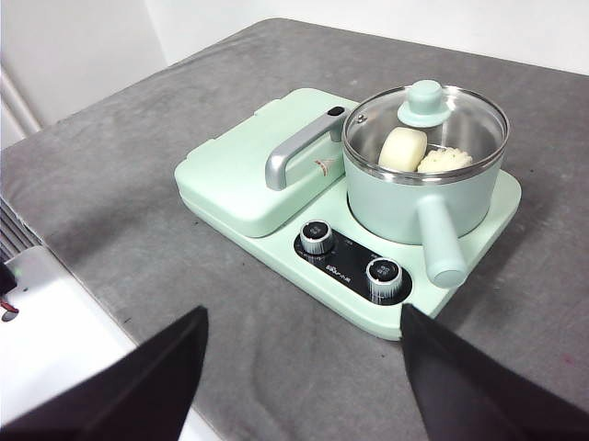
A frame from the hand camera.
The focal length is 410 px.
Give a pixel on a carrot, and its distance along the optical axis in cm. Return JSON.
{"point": null, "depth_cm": null}
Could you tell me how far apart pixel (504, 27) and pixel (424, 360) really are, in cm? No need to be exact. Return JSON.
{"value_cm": 82}
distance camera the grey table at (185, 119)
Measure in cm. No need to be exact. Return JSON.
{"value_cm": 78}
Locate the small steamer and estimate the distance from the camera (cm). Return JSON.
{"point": [418, 189], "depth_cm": 37}
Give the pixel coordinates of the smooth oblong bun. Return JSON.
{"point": [402, 148]}
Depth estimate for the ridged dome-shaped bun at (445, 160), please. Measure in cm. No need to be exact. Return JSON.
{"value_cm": 41}
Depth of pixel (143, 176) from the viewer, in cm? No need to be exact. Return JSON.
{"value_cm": 67}
